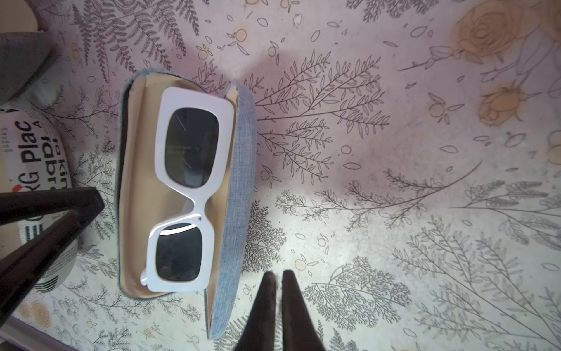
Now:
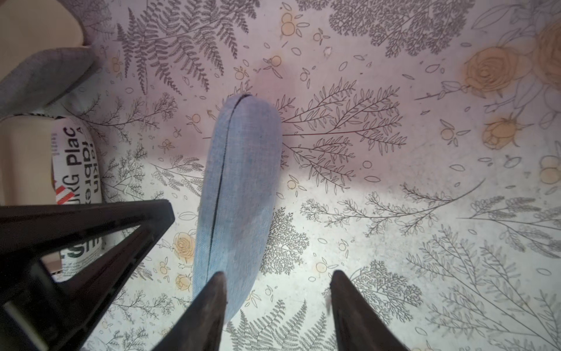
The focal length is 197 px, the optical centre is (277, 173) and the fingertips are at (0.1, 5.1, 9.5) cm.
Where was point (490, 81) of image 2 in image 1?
[488, 43]
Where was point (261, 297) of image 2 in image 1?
[239, 296]
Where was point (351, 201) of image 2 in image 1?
[329, 192]
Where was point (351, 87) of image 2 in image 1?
[325, 60]
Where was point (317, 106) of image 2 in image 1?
[288, 84]
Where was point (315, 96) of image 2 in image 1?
[285, 74]
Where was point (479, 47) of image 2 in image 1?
[474, 2]
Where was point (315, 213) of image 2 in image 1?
[291, 205]
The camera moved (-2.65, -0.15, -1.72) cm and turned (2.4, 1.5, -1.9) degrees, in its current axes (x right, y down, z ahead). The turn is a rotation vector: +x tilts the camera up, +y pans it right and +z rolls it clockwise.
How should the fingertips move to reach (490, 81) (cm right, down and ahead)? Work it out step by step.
In image 1: (488, 43)
Lens distortion: small
Corrected for the turn = (488, 43) rotated by (-2.4, -1.5, 1.9) degrees = (476, 64)
Disparity in y = 64 - 81 = -17 px
Pixels from centre = 64 - 173 = -109 px
Depth = (focal length * move down - pixels from centre * move ahead) / disparity = (197 * (-0.15) - (-109) * (-1.72)) / (-17) = (-29.55 - 187.48) / (-17) = -217.03 / (-17) = 12.8 cm
Right of the camera: about 13.9 cm
Down from the camera: about -5.6 cm
From the fingertips = (right, down, depth) - fingertips = (13.9, -5.6, 12.8) - (0.1, 5.1, 9.5) = (13.8, -10.7, 3.3) cm
Between the fingers? no
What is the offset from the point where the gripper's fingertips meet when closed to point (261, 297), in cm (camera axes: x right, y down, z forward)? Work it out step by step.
In image 1: (239, 296)
Lens distortion: small
Corrected for the turn = (239, 296) rotated by (-2.4, -1.5, 1.9) degrees = (228, 307)
Disparity in x = 228 - 261 = -33 px
Pixels from centre = 228 - 277 = -49 px
Depth = (focal length * move right - pixels from centre * move ahead) / disparity = (197 * (-2.65) - (-49) * (-1.72)) / (-33) = (-522.05 - 84.28) / (-33) = -606.33 / (-33) = 18.4 cm
Right of the camera: about -1.5 cm
Down from the camera: about 10.7 cm
From the fingertips = (right, down, depth) - fingertips = (-1.5, 10.7, 18.4) - (0.1, 5.1, 9.5) = (-1.6, 5.6, 8.9) cm
Between the fingers? no
